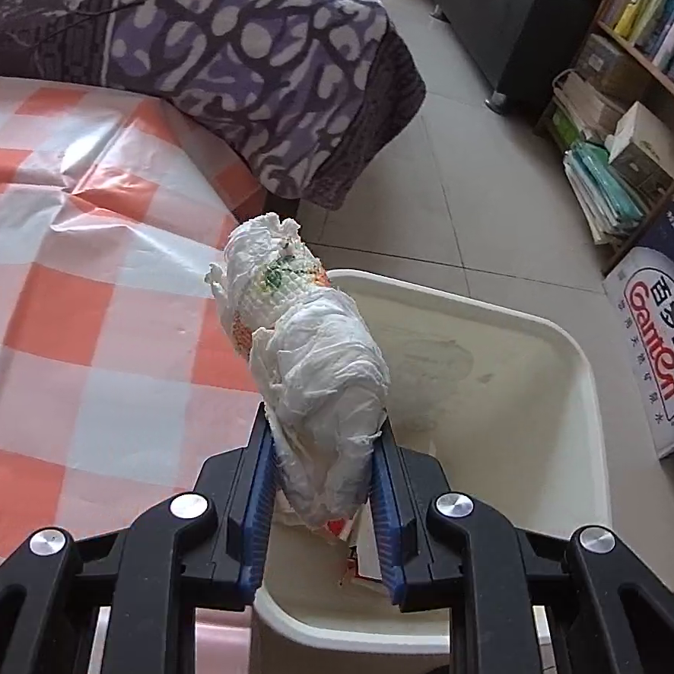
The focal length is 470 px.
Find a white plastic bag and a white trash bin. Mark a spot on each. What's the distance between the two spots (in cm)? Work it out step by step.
White plastic bag: pixel (320, 370), depth: about 10.2 cm
White trash bin: pixel (493, 391), depth: about 37.8 cm
Difference across the image: about 15.9 cm
Depth difference = 37.8 - 10.2 = 27.6 cm
Straight-line distance = sqrt(difference across the image^2 + depth difference^2) = sqrt(15.9^2 + 27.6^2) = 31.9 cm
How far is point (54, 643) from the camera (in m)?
0.045
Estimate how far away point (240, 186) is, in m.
0.499
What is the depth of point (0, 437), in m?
0.194
